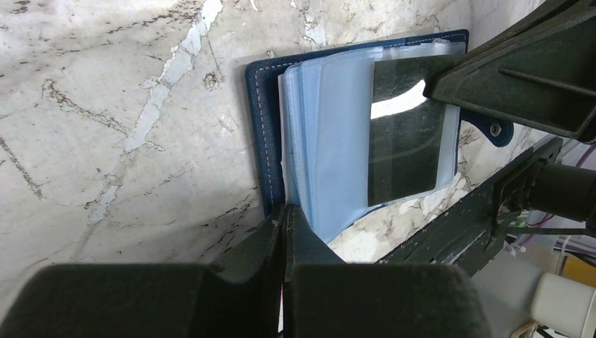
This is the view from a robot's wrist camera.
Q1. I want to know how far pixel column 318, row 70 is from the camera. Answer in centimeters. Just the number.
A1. 13.2

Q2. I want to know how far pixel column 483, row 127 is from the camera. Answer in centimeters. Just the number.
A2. 20.0

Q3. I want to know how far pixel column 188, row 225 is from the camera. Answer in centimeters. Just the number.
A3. 12.7

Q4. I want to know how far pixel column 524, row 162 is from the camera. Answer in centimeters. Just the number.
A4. 36.5

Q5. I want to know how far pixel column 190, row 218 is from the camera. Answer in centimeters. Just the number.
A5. 12.7

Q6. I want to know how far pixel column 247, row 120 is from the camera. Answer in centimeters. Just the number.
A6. 13.1

